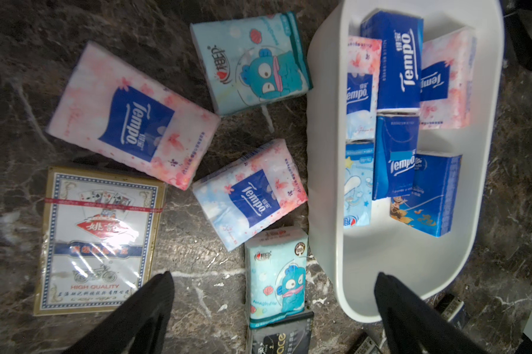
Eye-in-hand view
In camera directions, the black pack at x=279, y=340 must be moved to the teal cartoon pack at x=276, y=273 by 0 centimeters left, 7 centimeters up and 2 centimeters back.
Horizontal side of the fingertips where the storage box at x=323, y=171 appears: right
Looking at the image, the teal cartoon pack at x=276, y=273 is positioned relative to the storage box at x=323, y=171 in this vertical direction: down.
